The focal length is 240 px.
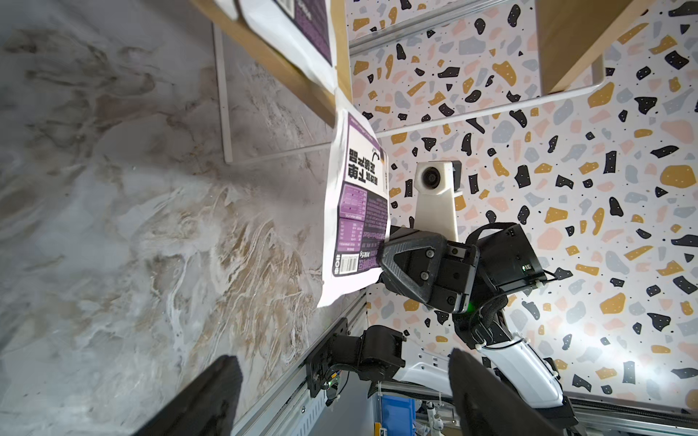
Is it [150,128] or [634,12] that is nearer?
[634,12]

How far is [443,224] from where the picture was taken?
0.262 m

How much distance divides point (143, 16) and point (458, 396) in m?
0.346

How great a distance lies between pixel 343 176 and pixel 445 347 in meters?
0.772

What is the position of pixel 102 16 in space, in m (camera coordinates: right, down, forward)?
(-0.188, -0.153, 0.191)

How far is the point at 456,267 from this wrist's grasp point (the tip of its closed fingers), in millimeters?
187

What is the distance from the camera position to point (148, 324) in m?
0.205

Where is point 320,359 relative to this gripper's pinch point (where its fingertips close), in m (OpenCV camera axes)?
(-0.046, 0.186, 0.369)

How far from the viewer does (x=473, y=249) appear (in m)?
0.244

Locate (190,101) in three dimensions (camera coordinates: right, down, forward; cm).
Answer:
(-16.0, -12.2, 25.5)

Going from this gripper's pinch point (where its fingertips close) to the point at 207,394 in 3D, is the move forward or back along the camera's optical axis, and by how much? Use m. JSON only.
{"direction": "back", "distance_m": 0.023}

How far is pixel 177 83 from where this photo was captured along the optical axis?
0.243 m

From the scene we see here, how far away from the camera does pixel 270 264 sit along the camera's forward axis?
361mm

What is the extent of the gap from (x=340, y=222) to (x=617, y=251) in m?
0.834

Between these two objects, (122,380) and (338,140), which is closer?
(338,140)

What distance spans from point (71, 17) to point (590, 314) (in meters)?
1.011

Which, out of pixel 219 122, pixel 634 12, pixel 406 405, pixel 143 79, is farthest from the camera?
pixel 406 405

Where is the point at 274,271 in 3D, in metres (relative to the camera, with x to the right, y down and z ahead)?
(-0.105, 0.062, 0.367)

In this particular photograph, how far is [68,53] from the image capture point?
0.171 metres

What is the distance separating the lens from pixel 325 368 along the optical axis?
470 mm

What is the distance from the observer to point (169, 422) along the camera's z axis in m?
0.061

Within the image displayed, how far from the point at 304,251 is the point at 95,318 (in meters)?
0.300

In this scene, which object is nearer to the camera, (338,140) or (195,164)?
(338,140)

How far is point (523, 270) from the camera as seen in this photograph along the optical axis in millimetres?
277

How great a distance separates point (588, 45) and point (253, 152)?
1.090 feet

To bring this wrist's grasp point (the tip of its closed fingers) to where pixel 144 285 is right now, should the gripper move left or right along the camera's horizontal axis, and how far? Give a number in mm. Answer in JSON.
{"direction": "left", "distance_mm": 167}

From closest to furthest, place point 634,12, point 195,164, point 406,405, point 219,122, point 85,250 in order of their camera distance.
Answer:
point 634,12
point 85,250
point 195,164
point 219,122
point 406,405
